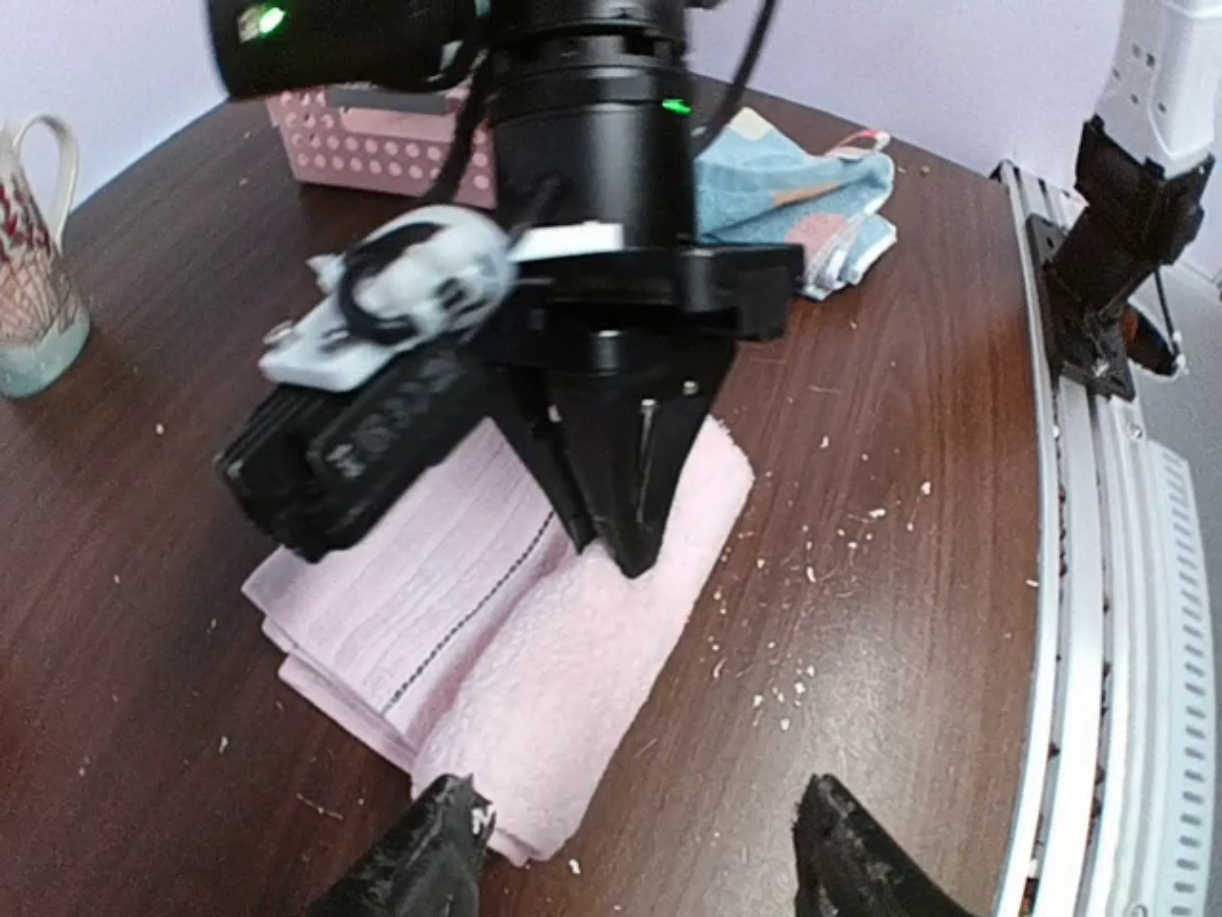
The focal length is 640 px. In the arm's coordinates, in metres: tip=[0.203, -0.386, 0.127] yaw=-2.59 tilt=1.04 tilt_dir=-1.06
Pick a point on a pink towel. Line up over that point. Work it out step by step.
Pink towel: pixel (478, 568)
Where the gripper would land: (605, 844)
Offset right in the picture ≈ -0.049 m
Offset up in the picture ≈ 0.092 m
Picture right, in the arm's axes = (cos(yaw), sin(yaw)) = (cos(-2.59), sin(-2.59)) = (-0.852, -0.524)
Picture up, in the arm's axes = (-sin(yaw), cos(yaw)) = (0.524, -0.852)
Move = offset right * picture right + offset up * picture up = -0.049 * (-0.852, -0.524) + 0.092 * (0.524, -0.852) = (0.090, -0.053) m
Target = tip + move = (0.203, -0.386) + (0.090, -0.053) = (0.293, -0.439) m
Distance to move = sqrt(0.090^2 + (-0.053)^2) = 0.104 m
Already lined up (within 0.02 m)? 0.104 >= 0.02, so no
